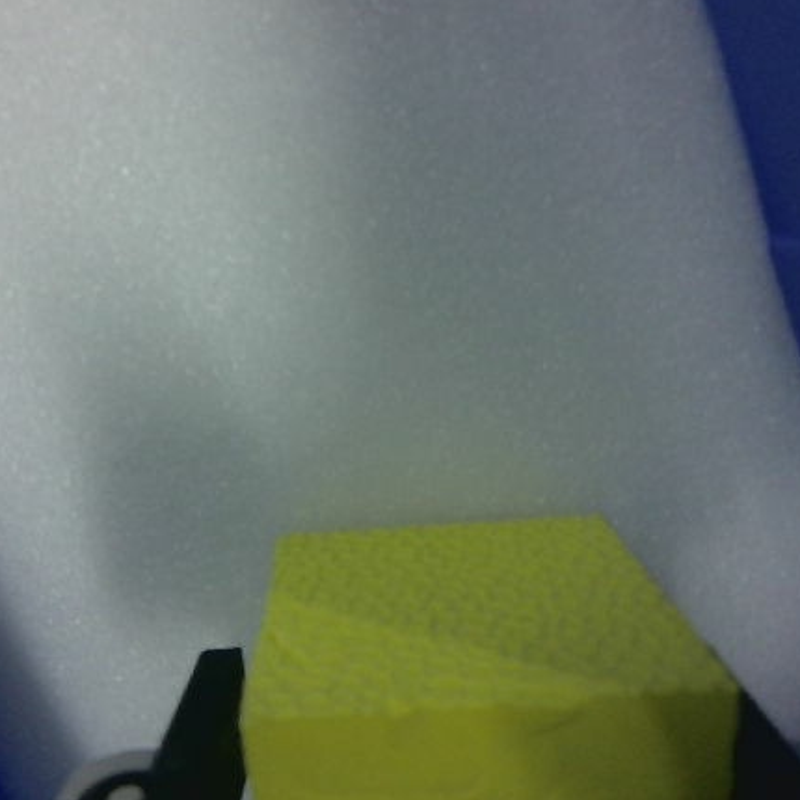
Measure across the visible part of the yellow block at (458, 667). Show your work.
True size ≈ 6.0 cm
Opposite edges: (252, 667), (722, 667)
Size in pixels = 722 - 252 = 470 px
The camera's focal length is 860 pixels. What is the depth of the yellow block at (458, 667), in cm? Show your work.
Distance from the camera = focal length × true size / size in pixels = 860 × 6.0 / 470 = 11.0 cm
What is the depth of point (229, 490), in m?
0.154
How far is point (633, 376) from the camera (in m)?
0.152
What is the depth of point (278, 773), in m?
0.109
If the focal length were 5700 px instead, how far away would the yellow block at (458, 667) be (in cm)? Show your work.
Distance from the camera = focal length × true size / size in pixels = 5700 × 6.0 / 470 = 72.8 cm
